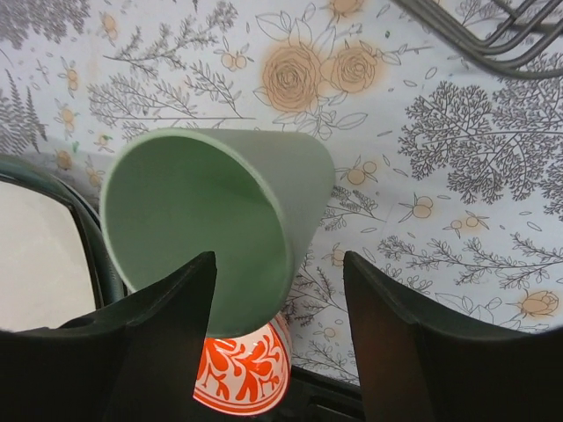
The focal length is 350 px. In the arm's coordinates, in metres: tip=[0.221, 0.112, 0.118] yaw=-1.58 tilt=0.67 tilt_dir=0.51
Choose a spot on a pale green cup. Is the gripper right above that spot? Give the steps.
Pale green cup: at (243, 195)
Spot straight below the gripper: (334, 201)
Gap right in the picture ≈ -0.054 m
Gap up in the picture ≈ 0.006 m
Picture right, in the arm's axes = (cos(yaw), sin(yaw)) = (cos(-1.58), sin(-1.58)) = (-0.009, -1.000)
Picture up, in the arm's axes = (-sin(yaw), cos(yaw)) = (1.000, -0.009)
Move = gap right * picture right + gap up * picture up = -0.054 * (-0.009, -1.000) + 0.006 * (1.000, -0.009) = (0.006, 0.054) m
Goal = tip + move = (0.221, 0.112) + (0.006, 0.054) = (0.227, 0.166) m
Distance to move = sqrt(0.006^2 + 0.054^2) = 0.054 m
Lined up (within 0.02 m)? 0.054 >= 0.02, so no
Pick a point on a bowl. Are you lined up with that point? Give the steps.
Bowl: at (243, 374)
Spot straight below the gripper: (334, 201)
Gap right in the picture ≈ -0.062 m
Gap up in the picture ≈ -0.147 m
Picture right, in the arm's axes = (cos(yaw), sin(yaw)) = (cos(-1.58), sin(-1.58)) = (-0.009, -1.000)
Picture up, in the arm's axes = (-sin(yaw), cos(yaw)) = (1.000, -0.009)
Move = gap right * picture right + gap up * picture up = -0.062 * (-0.009, -1.000) + (-0.147) * (1.000, -0.009) = (-0.146, 0.063) m
Goal = tip + move = (0.221, 0.112) + (-0.146, 0.063) = (0.075, 0.175) m
Distance to move = sqrt((-0.146)^2 + 0.063^2) = 0.159 m
Lined up (within 0.02 m)? 0.159 >= 0.02, so no
